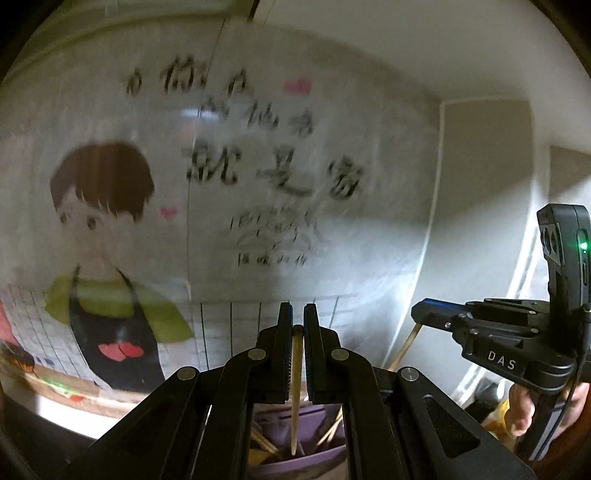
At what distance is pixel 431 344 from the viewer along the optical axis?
358mm

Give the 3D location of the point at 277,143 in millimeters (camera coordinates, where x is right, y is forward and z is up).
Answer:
(-22, 245, 125)

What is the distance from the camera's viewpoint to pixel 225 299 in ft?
0.938

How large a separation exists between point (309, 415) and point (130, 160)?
460 millimetres

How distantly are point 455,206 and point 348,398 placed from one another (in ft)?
1.279

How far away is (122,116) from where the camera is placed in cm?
16.8

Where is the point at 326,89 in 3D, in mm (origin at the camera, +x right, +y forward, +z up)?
(38, 239, 208)

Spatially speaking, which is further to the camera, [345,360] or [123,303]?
[123,303]

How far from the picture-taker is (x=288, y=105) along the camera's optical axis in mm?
233

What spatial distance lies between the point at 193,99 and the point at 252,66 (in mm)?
80

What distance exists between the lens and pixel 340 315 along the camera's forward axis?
366 millimetres

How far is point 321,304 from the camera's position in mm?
344

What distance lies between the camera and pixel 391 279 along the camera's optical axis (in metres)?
0.383

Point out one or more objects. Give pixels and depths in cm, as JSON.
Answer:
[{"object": "wall sticker", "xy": [229, 177], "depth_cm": 24.0}]

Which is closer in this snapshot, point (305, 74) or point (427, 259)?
point (305, 74)

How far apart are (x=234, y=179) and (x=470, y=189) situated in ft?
1.200

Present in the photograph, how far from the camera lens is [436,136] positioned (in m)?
0.325

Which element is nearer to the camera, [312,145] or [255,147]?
[255,147]
